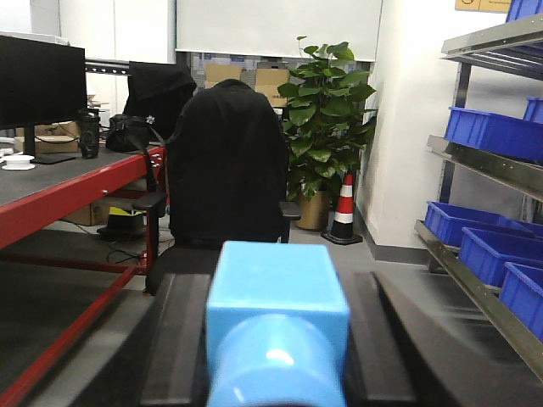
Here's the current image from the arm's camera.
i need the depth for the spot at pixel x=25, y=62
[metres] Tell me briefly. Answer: About 1.6 m.
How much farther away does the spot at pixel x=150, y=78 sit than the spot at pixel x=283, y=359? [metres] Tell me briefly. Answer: 2.2 m farther.
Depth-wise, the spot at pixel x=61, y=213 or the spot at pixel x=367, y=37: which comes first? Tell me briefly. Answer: That's the spot at pixel x=61, y=213.
